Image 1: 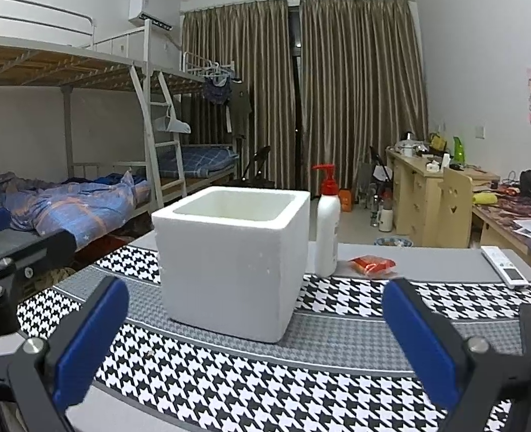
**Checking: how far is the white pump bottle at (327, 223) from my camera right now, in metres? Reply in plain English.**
Seen from the camera, the white pump bottle at (327, 223) lies at a depth of 0.52 m.

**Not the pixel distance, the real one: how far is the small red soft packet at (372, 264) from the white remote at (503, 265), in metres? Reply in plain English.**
The estimated distance from the white remote at (503, 265) to the small red soft packet at (372, 264) is 0.29 m.

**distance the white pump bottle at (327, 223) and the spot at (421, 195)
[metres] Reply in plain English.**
The Euclidean distance from the white pump bottle at (327, 223) to the spot at (421, 195) measures 1.65 m.

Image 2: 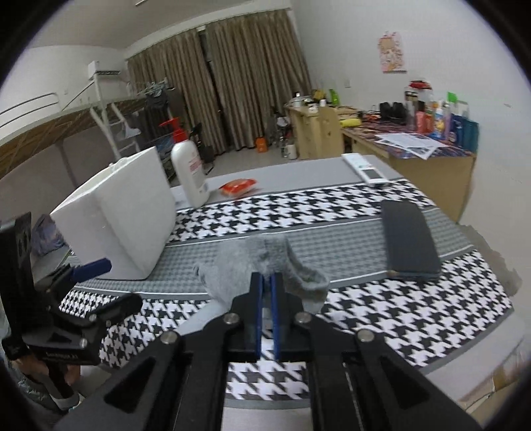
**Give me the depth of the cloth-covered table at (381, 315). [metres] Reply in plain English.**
The camera sees the cloth-covered table at (381, 315) at a depth of 0.17 m.

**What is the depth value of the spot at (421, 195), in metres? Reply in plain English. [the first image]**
The spot at (421, 195) sits 1.87 m from the camera.

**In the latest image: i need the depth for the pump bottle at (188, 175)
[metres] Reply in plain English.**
Along the camera's viewing axis, the pump bottle at (188, 175) is 0.38 m out.

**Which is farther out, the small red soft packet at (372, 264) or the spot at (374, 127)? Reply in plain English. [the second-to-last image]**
When the small red soft packet at (372, 264) and the spot at (374, 127) are compared by camera distance, the farther is the spot at (374, 127).

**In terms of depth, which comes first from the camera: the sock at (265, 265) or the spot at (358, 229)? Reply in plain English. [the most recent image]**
Weighing the sock at (265, 265) against the spot at (358, 229) for camera distance, the nearer is the sock at (265, 265).

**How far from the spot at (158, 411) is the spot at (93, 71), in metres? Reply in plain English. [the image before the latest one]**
The spot at (93, 71) and the spot at (158, 411) are 2.40 m apart.

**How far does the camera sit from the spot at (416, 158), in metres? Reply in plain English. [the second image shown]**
The image puts the spot at (416, 158) at a depth of 0.51 m.

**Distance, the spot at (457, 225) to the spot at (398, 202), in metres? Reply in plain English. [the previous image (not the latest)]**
A straight line from the spot at (457, 225) to the spot at (398, 202) would be 1.67 m long.

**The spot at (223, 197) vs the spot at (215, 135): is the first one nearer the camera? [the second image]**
yep

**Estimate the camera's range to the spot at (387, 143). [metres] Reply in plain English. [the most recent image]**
Looking through the camera, the spot at (387, 143) is about 0.60 m away.

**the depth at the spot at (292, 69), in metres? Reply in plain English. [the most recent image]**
In camera coordinates, the spot at (292, 69) has a depth of 2.82 m.

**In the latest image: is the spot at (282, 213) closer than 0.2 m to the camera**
nope

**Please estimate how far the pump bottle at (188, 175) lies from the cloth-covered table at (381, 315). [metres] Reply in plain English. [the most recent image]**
A straight line from the pump bottle at (188, 175) to the cloth-covered table at (381, 315) would be 0.40 m long.

